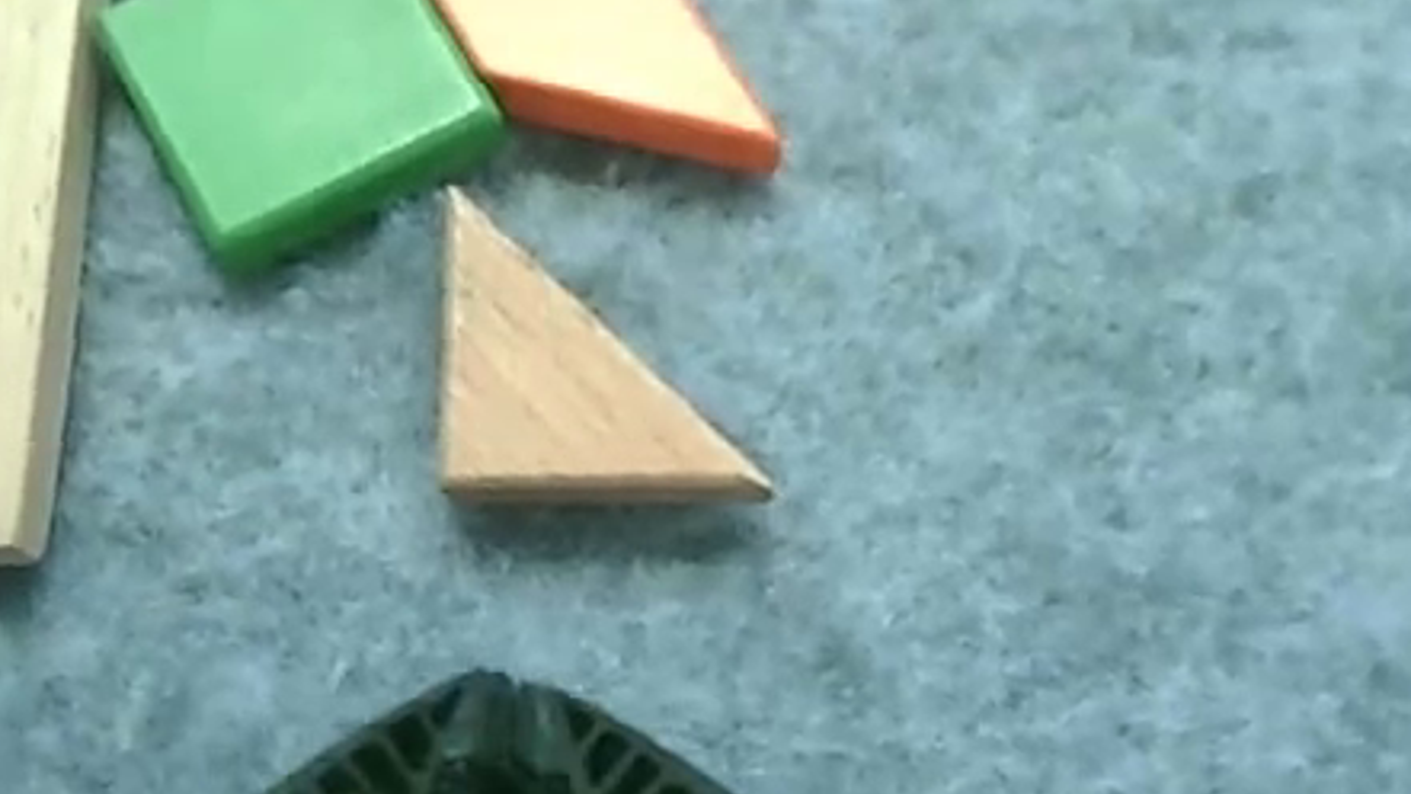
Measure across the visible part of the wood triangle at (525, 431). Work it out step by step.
Actual size ≈ 2.4 cm
Edge pixels: (461, 501), (616, 335)
Apparent size = √((616 - 461)² + (501 - 335)²) = 227 px
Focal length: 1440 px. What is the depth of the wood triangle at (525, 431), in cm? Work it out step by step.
Distance from the camera = focal length × actual size / apparent size = 1440 × 2.4 / 227 = 15.2 cm
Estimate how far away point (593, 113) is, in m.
0.166
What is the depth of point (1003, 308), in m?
0.166
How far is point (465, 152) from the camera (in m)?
0.166
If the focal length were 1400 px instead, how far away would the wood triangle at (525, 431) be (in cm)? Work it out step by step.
Distance from the camera = focal length × actual size / apparent size = 1400 × 2.4 / 227 = 14.8 cm
